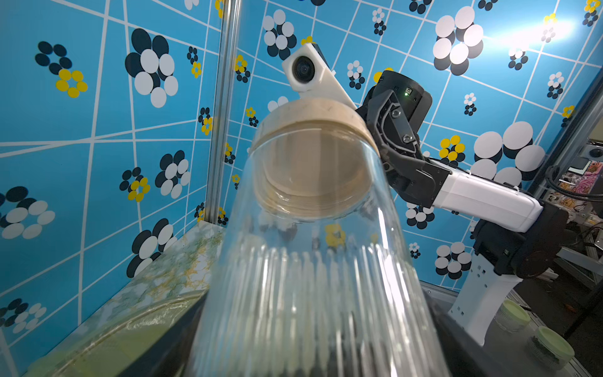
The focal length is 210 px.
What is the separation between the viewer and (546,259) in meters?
0.334

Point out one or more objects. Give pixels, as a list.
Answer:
- clear ribbed jar [313,277]

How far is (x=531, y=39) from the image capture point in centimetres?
53.4

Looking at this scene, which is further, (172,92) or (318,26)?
(318,26)

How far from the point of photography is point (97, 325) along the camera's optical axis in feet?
1.386

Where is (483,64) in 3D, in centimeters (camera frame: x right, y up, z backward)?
(46.2, 28.4, -56.8)

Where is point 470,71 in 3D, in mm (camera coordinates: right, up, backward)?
(435, 271, -577)

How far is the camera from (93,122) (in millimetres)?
350

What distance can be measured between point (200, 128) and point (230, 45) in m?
0.242

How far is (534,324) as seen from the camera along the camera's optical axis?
0.703 meters

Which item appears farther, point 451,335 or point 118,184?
point 118,184

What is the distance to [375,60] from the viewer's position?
1.972 feet

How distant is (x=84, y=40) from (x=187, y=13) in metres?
0.232

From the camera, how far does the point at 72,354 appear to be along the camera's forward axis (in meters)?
0.174

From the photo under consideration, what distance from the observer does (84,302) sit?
42.3 centimetres

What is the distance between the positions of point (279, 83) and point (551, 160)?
0.808m

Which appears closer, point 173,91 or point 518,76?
point 173,91

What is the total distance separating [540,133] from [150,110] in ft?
3.293
